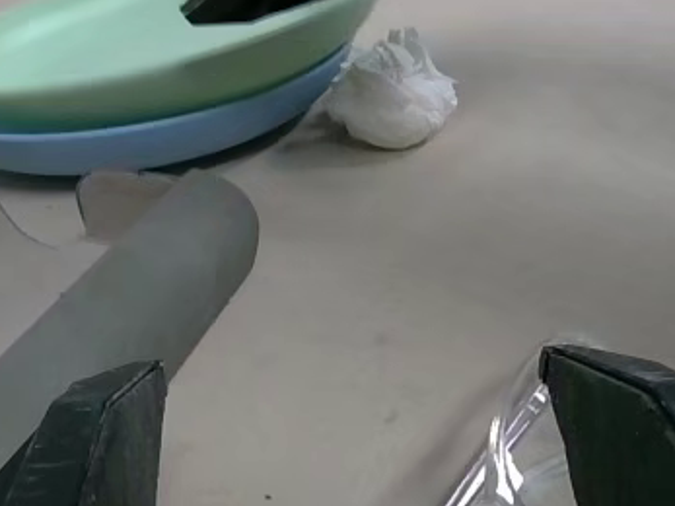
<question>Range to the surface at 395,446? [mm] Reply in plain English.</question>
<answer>The surface at 395,446 lies at roughly 155 millimetres from the camera.</answer>
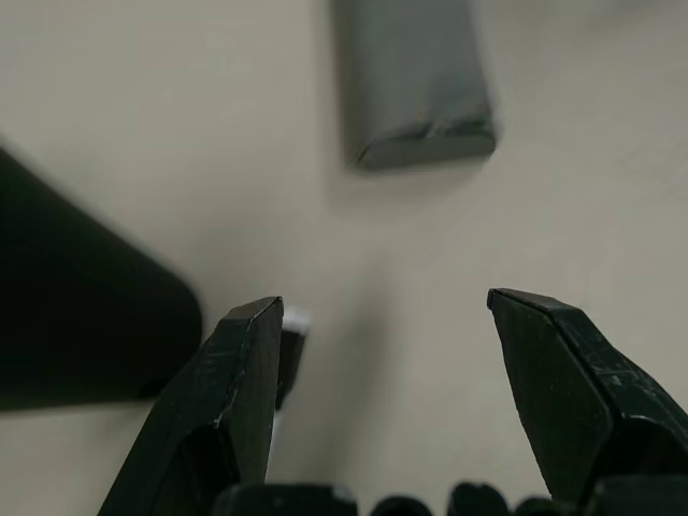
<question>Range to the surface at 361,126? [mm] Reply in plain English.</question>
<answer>The surface at 361,126 lies at roughly 175 millimetres from the camera.</answer>
